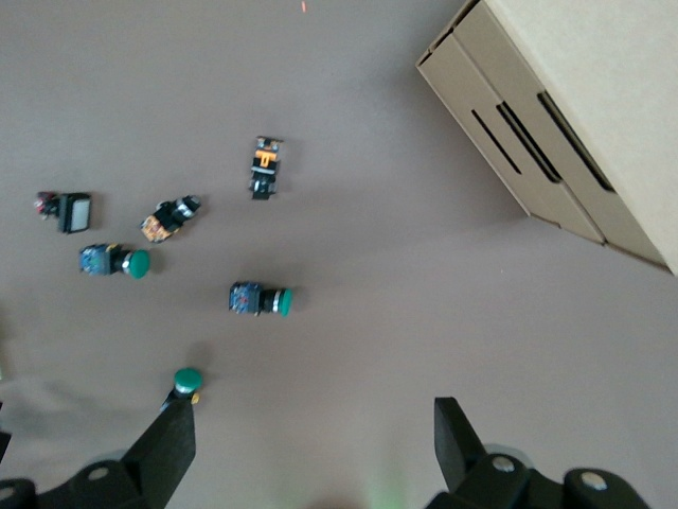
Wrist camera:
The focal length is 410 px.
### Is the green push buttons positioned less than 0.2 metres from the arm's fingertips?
No.

